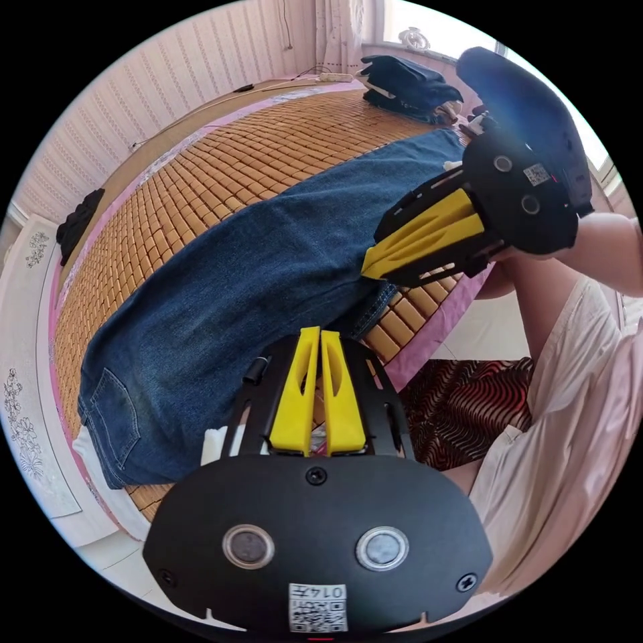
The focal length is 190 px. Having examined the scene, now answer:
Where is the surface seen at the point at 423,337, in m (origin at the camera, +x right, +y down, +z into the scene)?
(0.124, 0.012, 0.216)

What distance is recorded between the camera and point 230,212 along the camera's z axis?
0.258m

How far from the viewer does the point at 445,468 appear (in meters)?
0.276

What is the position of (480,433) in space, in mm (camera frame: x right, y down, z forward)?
(288, 193, 242)

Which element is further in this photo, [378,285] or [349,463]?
[378,285]

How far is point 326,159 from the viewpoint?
278 millimetres

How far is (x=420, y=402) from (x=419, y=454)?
15.1 centimetres

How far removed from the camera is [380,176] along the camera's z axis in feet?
0.787

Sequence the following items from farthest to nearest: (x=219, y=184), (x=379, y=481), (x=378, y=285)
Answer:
(x=219, y=184) > (x=378, y=285) > (x=379, y=481)

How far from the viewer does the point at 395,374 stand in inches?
8.44

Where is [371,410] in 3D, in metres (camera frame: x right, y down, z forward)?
(0.019, 0.033, 0.072)

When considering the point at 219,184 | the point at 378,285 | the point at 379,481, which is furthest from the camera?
the point at 219,184

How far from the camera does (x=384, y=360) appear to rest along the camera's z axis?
0.200 meters

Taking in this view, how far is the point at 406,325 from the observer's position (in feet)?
0.680

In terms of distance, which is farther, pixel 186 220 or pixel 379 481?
pixel 186 220

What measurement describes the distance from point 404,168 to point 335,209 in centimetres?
18.0

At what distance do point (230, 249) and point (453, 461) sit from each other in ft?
1.713

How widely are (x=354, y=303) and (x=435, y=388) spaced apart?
1.368 feet

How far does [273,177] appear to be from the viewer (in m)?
0.276

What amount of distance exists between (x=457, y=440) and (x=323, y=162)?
608 mm

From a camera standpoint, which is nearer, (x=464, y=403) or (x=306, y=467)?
(x=306, y=467)

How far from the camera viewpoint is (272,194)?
26.0cm

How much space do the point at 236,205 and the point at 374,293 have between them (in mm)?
274
